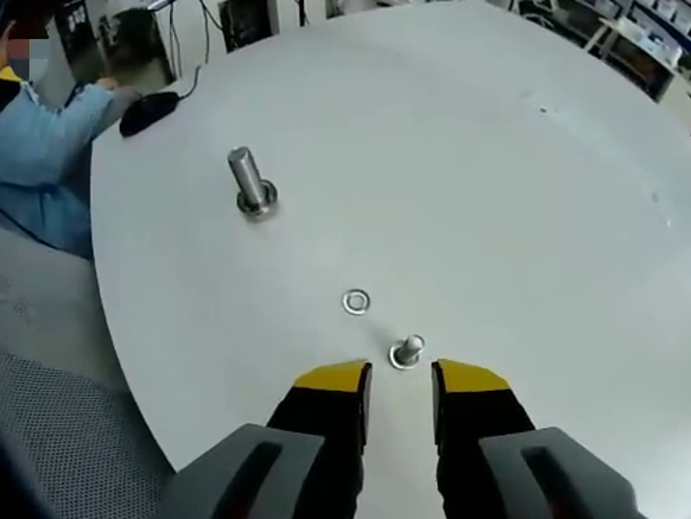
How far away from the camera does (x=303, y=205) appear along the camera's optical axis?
25.2 cm

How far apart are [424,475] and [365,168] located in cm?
25.9

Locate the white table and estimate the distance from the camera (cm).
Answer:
[510,179], 25.6 cm

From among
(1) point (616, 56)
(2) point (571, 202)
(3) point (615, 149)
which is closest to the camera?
(2) point (571, 202)

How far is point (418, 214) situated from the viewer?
0.792 ft

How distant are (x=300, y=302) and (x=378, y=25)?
0.566 metres

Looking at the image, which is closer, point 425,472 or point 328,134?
point 425,472

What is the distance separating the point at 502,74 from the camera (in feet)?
1.191

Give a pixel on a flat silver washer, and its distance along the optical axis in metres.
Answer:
(357, 303), 0.210 metres

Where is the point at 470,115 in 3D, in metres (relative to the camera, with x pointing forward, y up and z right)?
(0.305, 0.176, 0.149)

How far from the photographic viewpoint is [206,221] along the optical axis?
0.251 meters

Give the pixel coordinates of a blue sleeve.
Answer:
(43, 158)

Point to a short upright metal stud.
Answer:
(407, 350)

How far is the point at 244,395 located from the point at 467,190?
0.831 feet

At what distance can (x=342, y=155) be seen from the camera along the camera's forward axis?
278mm

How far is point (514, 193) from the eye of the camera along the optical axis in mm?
248

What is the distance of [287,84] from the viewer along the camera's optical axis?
35.1cm

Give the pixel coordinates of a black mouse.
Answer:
(148,112)

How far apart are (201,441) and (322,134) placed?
1.000 ft

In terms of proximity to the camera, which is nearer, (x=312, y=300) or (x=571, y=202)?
(x=312, y=300)

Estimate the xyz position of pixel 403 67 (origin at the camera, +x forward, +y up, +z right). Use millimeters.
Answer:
(363, 282, 77)

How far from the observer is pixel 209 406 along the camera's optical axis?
0.179 metres
